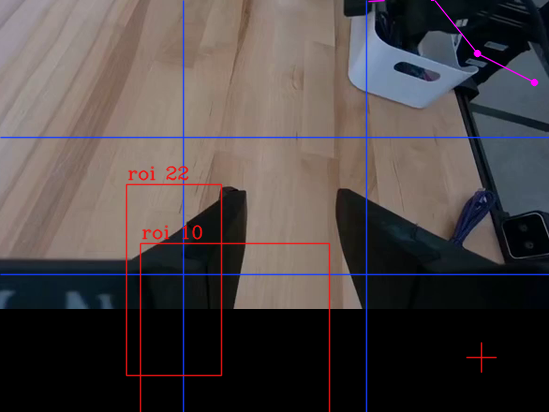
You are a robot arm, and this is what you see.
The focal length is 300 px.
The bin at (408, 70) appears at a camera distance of 0.390 m.
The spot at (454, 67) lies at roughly 0.388 m from the camera.
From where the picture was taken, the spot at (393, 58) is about 0.368 m away.
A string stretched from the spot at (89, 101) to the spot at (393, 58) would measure 0.349 m.
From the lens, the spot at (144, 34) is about 0.374 m away.
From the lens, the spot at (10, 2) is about 0.349 m away.
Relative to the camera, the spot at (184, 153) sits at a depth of 0.310 m.
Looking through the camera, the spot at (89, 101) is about 0.312 m away.
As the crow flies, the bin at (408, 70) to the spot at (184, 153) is 0.296 m.
